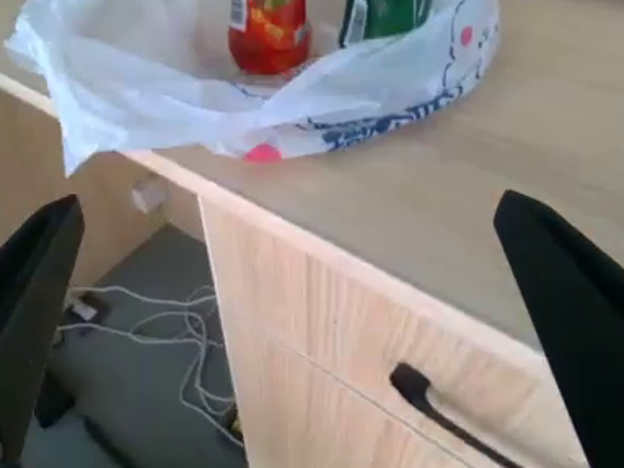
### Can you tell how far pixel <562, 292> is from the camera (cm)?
10.4 centimetres from the camera.

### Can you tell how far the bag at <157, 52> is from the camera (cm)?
40.5 centimetres from the camera.

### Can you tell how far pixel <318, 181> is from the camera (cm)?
34.9 centimetres from the camera.

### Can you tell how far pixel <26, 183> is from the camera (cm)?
112.3 centimetres from the camera.

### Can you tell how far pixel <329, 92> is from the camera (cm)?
32.7 centimetres from the camera.

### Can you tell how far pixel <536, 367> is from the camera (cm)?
26.5 centimetres from the camera.

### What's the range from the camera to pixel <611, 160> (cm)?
Approximately 36.4 centimetres.

